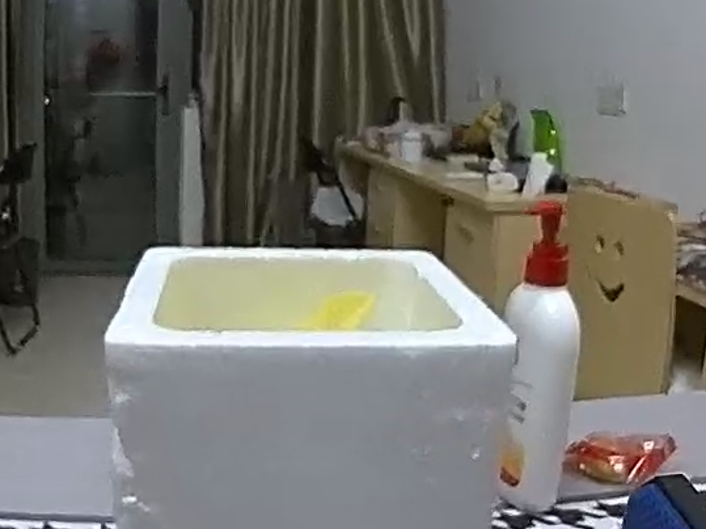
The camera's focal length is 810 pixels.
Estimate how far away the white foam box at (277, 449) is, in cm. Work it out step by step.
Physical span ~ 16.4 cm
Endpoints: (114, 447), (496, 454)
Span in the image = sqrt((496 - 114)**2 + (454 - 447)**2) = 382 px
Distance = focal length * physical span / span in the image = 810 * 16.4 / 382 = 34.8 cm
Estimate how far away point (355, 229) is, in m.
3.343
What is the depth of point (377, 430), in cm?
33.0
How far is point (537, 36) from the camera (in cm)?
291.3
